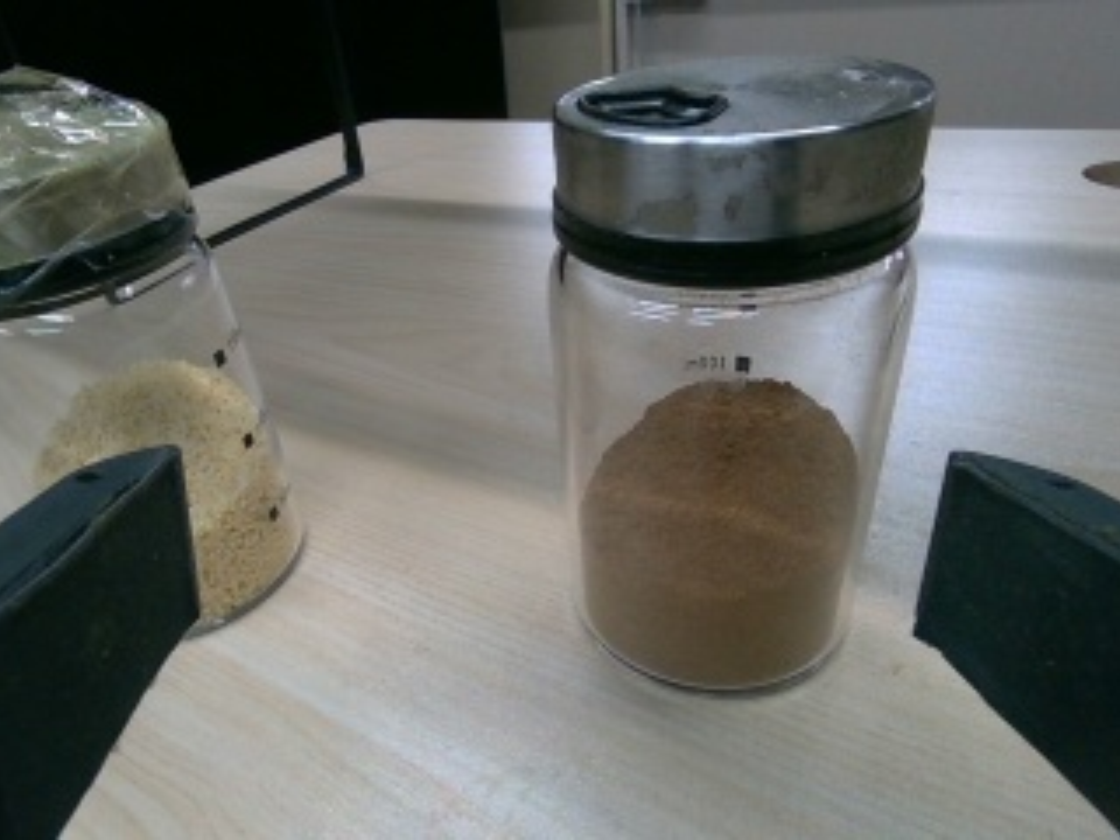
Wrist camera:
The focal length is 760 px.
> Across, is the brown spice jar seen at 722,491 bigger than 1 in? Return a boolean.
true
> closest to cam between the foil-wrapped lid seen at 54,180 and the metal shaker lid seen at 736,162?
the metal shaker lid
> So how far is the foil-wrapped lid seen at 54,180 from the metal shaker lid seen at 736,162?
11.1 cm
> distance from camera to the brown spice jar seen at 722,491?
12.3 cm
